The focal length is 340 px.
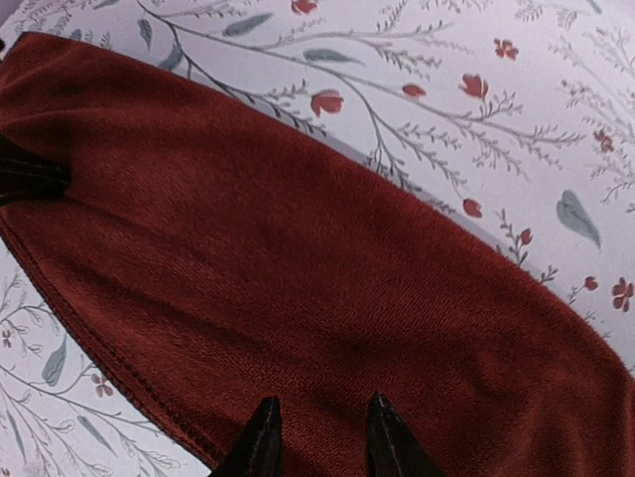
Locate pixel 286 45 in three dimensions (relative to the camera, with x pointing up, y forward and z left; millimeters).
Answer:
(100, 158, 17)

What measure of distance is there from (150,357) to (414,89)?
0.167 m

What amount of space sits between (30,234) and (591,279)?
28.5cm

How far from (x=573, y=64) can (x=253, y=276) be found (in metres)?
0.213

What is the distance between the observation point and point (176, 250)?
131 mm

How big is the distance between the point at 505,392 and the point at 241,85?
0.181 m

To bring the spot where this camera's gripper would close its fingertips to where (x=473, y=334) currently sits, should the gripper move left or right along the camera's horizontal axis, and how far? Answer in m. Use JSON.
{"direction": "right", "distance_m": 0.057}

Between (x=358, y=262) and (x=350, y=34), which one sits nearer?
(x=358, y=262)

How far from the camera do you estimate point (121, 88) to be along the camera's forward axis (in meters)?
0.153

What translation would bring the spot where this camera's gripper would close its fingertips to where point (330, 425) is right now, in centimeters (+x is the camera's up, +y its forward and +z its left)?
(-1.8, 2.0, -0.3)

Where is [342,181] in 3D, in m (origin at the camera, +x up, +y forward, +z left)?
(0.021, 0.130, -0.009)

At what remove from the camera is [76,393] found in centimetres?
12.8

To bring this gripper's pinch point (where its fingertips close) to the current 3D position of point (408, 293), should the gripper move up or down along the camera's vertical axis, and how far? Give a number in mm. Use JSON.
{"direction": "up", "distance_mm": 31}

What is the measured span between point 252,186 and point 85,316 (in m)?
0.098

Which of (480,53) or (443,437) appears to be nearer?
(443,437)

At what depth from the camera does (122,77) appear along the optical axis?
154 mm

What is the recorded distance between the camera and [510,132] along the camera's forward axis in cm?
13.7

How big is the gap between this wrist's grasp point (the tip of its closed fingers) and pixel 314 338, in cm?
3.2

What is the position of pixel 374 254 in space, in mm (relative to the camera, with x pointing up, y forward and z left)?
(-7, 126, -21)

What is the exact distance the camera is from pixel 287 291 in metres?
0.126

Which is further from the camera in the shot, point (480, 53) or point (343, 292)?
point (480, 53)

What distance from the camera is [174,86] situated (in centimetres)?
14.8

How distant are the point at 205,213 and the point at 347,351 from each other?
0.079 metres

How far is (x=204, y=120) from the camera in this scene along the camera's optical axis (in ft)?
0.462

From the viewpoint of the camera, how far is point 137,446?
120 millimetres
